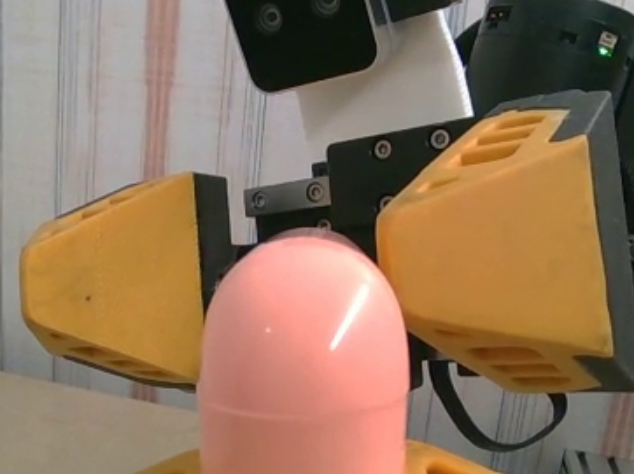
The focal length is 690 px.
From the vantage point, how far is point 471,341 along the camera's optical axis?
4.04 inches

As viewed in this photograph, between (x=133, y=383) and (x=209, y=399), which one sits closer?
(x=209, y=399)

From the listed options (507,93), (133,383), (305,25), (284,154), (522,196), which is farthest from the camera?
(133,383)

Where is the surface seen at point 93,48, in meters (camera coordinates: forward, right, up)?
(0.738, -0.245, 0.207)

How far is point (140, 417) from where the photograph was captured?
0.699 meters

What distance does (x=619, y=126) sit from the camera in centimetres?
24.9

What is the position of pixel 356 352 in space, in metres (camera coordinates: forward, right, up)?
(0.061, 0.003, -0.010)

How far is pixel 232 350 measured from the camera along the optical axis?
62mm

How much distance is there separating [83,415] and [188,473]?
2.198 ft

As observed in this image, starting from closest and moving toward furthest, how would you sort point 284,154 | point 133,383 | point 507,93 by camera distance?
point 507,93 → point 284,154 → point 133,383

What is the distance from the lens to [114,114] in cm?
74.9

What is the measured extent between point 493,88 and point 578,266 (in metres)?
0.151

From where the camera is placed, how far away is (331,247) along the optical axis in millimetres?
70

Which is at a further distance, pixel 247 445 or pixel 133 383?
pixel 133 383

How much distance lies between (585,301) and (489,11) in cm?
17.3

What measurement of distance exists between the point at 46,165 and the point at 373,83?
671 millimetres

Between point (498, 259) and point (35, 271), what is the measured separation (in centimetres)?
9.2

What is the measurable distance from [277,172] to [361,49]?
21.61 inches

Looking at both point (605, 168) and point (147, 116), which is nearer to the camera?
point (605, 168)

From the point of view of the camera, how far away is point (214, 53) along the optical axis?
2.348 feet

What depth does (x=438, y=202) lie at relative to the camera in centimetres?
9.7

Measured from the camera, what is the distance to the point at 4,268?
2.664 feet

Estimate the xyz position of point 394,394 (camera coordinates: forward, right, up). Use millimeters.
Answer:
(64, 7, -15)
